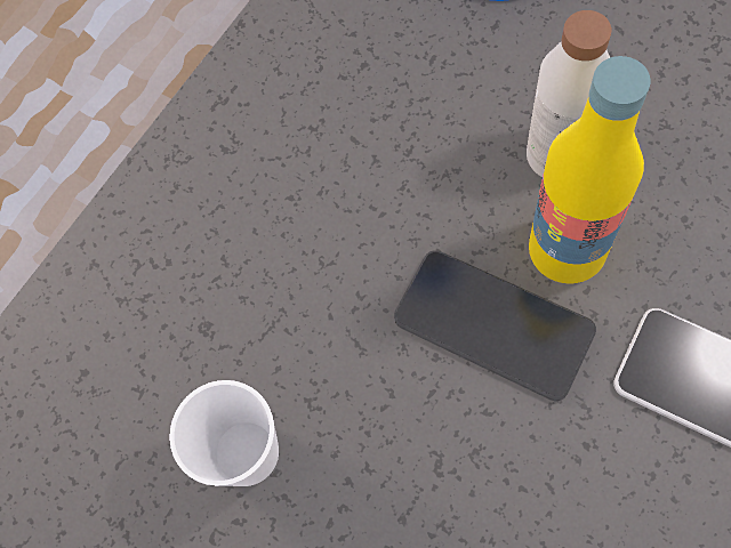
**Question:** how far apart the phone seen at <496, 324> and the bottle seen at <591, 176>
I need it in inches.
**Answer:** 6.5

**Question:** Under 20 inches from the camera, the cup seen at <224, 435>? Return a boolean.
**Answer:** false

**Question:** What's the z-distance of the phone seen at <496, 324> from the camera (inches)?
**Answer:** 26.4

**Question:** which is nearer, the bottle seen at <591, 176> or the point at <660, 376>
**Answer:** bottle seen at <591, 176>

